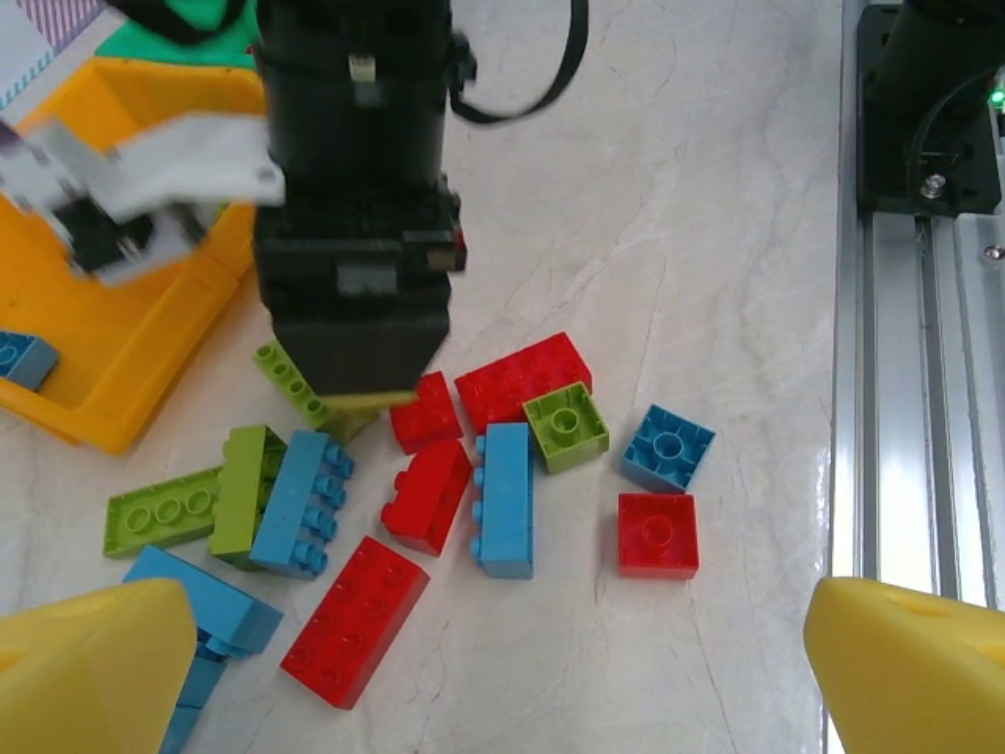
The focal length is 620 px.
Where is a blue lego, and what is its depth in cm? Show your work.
Location: (299, 527)
Edge pixels: (283, 573), (330, 436)
Size in the image = √((330 − 283)² + (573 − 436)²) = 145 px
Actual size ≈ 6.5 cm
Depth = focal length × actual size / size in the image = 620 × 6.5 / 145 = 27.8 cm
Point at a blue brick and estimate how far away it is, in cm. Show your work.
Location: (504, 511)
Edge pixels: (502, 424), (502, 577)
Size in the image = 577 − 424 = 153 px
Actual size ≈ 6.7 cm
Depth = focal length × actual size / size in the image = 620 × 6.7 / 153 = 27.2 cm
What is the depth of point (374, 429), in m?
0.33
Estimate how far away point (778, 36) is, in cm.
45.5
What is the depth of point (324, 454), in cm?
29.3
